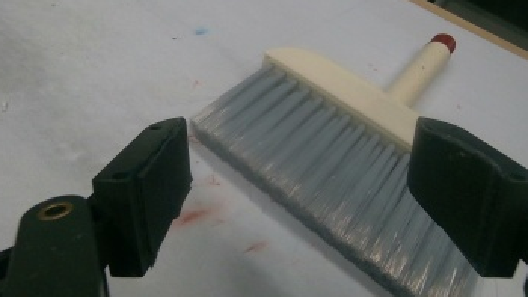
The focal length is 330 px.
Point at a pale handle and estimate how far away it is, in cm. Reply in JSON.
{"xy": [420, 73], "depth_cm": 25.0}
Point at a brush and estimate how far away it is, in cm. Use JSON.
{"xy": [308, 130], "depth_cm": 17.8}
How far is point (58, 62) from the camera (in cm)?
18.8
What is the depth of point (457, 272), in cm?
14.6
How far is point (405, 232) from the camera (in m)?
0.153
